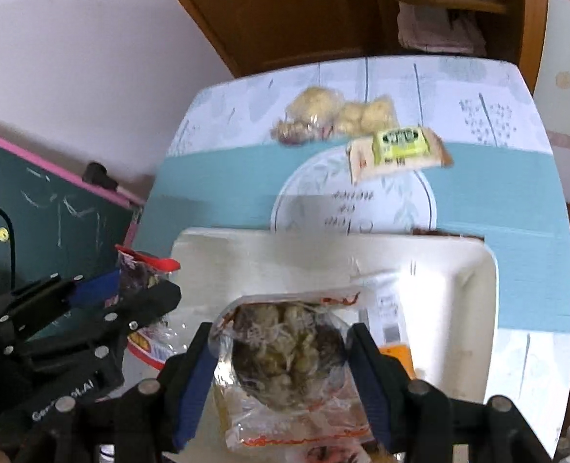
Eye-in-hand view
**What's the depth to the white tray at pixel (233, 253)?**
Around 33.8 cm.

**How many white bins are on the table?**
One

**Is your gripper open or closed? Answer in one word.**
Open

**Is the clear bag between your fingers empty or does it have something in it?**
It has something in it

